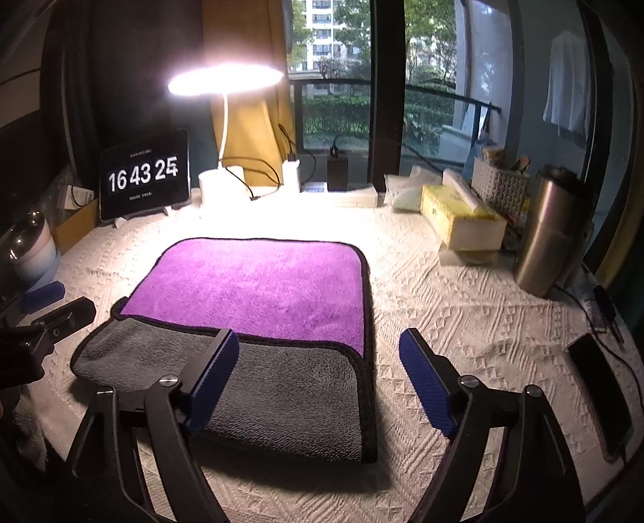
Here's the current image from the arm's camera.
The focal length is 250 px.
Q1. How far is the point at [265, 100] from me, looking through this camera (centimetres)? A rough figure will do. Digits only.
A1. 38

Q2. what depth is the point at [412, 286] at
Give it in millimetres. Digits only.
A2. 279

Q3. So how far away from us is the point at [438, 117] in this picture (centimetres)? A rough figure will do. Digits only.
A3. 220

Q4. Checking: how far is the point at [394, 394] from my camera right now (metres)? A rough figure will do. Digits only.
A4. 0.17

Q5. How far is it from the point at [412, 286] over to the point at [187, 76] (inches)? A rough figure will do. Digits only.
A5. 15

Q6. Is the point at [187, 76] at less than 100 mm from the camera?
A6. no

